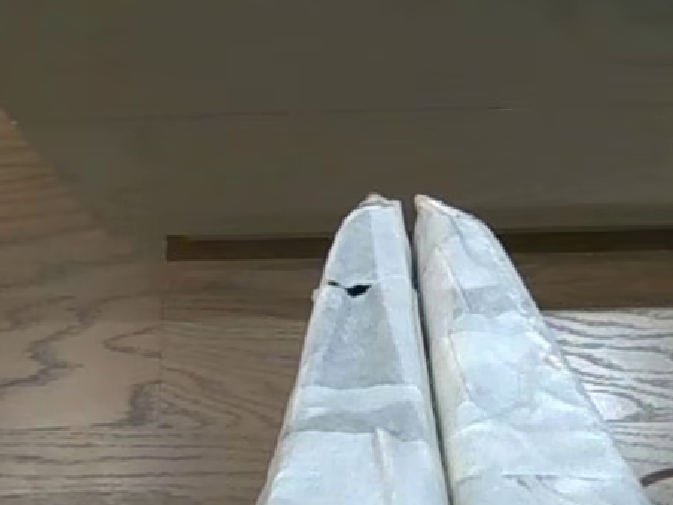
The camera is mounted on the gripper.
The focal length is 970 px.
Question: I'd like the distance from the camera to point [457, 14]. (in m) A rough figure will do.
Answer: 0.49 m.

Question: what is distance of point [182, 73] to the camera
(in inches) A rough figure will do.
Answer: 22 in.

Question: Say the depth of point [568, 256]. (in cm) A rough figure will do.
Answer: 94 cm.

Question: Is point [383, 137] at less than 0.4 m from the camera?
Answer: No.

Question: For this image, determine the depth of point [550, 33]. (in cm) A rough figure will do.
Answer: 51 cm.

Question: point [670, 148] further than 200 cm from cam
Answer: No.

